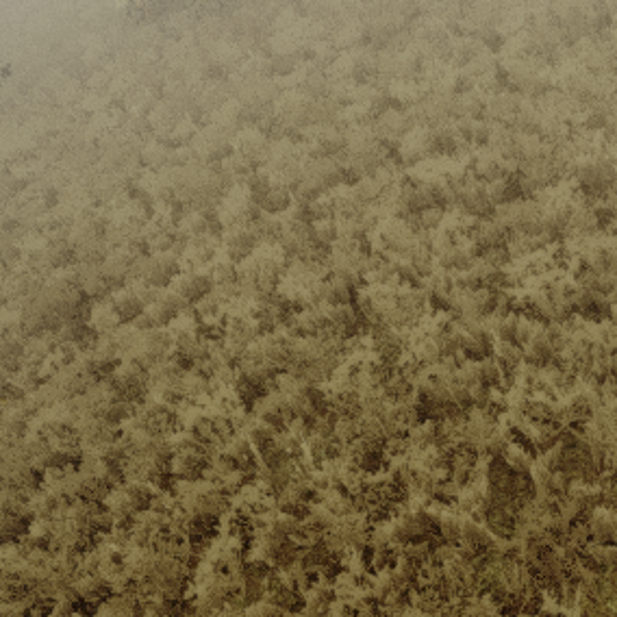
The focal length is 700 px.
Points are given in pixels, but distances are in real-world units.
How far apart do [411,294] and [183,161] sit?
17.0ft

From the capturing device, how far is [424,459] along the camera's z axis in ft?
17.3

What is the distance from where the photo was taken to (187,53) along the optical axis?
13.4 metres

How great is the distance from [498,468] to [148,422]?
120 inches

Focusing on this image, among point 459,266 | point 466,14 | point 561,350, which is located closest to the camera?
point 561,350

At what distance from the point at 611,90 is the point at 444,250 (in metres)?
2.52

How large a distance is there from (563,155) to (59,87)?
1135 centimetres

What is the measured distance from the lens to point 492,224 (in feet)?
22.7

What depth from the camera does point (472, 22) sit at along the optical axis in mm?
9368

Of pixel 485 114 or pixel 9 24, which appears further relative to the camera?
pixel 9 24

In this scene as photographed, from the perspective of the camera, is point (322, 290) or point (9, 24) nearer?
point (322, 290)

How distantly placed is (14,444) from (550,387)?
533cm

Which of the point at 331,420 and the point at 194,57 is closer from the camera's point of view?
the point at 331,420

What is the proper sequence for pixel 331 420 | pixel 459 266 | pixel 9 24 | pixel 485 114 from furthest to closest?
pixel 9 24 > pixel 485 114 > pixel 459 266 > pixel 331 420

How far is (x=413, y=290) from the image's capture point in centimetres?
657

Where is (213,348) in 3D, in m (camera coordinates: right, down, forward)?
(-0.95, 0.36, 7.19)

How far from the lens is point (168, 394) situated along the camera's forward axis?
7.03 m

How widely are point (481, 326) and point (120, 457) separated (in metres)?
3.60

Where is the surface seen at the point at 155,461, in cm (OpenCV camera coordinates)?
(-138, 132, 658)

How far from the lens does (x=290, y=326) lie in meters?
7.26

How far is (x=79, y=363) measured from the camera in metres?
7.66

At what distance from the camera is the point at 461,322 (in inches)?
253

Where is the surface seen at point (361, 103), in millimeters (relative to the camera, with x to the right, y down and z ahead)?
(738, -2887, 9345)
